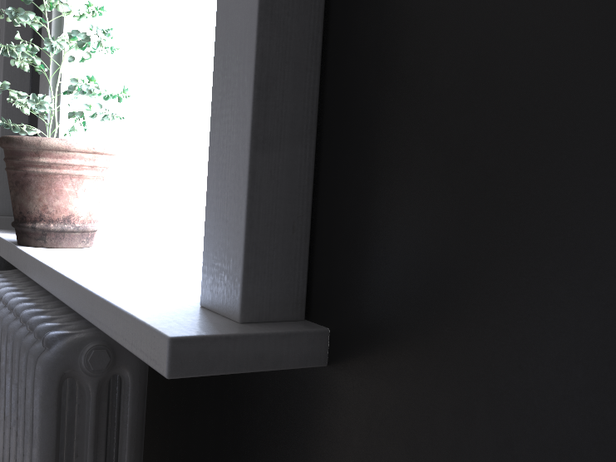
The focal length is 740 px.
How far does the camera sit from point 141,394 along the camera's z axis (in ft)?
5.39

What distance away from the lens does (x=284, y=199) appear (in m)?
1.31

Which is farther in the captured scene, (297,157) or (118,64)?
(118,64)

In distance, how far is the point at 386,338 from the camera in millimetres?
1155

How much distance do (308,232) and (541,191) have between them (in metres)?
0.53

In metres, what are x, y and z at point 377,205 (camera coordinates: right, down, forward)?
(0.11, -0.04, 1.18)

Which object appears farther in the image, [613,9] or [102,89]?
[102,89]

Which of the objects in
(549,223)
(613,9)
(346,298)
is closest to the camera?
(613,9)

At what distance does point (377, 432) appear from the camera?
1.17m

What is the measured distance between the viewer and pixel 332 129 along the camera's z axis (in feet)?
4.25

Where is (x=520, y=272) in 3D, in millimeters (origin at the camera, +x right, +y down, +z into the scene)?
(264, 52, 925)

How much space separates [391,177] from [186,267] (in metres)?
1.01

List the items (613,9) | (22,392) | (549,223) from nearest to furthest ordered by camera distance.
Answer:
(613,9)
(549,223)
(22,392)

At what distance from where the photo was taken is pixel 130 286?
1627mm

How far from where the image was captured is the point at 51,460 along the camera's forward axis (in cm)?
154

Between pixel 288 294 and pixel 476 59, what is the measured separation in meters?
0.55

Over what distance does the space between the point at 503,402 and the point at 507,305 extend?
4.9 inches

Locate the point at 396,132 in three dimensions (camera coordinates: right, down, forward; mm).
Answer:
(137, -152, 1142)

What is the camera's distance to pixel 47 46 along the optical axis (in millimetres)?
2195

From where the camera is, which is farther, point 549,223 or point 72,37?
point 72,37

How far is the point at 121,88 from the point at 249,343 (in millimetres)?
1884

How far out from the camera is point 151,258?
2.21 metres

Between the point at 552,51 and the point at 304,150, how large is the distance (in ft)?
1.74
